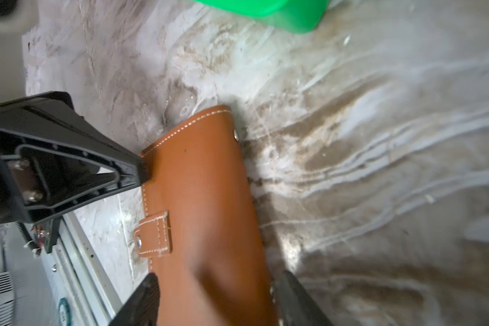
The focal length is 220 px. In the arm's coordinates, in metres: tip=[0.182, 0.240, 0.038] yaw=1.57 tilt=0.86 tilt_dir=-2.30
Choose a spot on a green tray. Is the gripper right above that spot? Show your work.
Green tray: pixel (286, 1)
Spot straight below the gripper: (228, 280)
Offset right in the picture ≈ 0.038 m
Offset up in the picture ≈ 0.092 m
Picture right, in the arm's axes = (cos(yaw), sin(yaw)) = (cos(1.57), sin(1.57)) = (0.001, 1.000)
Picture up, in the arm's axes = (-sin(yaw), cos(yaw)) = (-1.000, 0.001)
Move = offset right × picture right + offset up × picture up = 0.038 × (0.001, 1.000) + 0.092 × (-1.000, 0.001) = (-0.092, 0.038) m
New position = tip + move = (0.182, 0.240) + (-0.092, 0.038) = (0.090, 0.278) m
Distance to move = √((-0.092)² + 0.038²) = 0.100 m
Lined up (within 0.02 m)? 0.100 ≥ 0.02, so no
